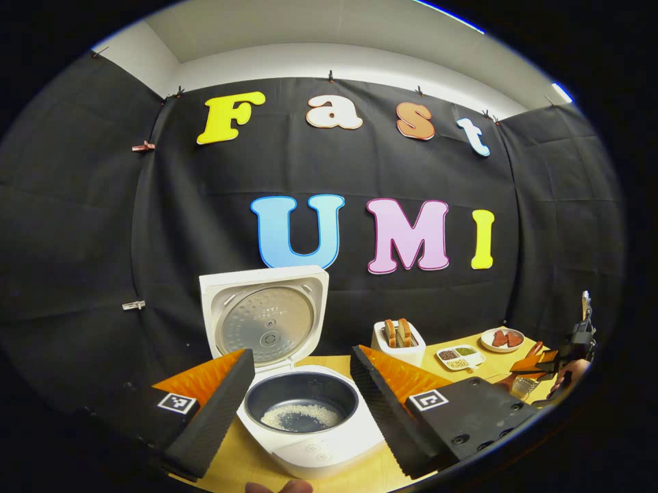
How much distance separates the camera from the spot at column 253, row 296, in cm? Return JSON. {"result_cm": 33}
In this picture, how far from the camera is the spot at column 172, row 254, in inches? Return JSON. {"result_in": 27}
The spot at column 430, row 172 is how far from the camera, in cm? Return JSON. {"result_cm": 81}
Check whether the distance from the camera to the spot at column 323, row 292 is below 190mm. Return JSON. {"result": false}
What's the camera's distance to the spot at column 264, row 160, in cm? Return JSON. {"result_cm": 74}
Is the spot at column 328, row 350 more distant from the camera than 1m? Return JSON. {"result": false}
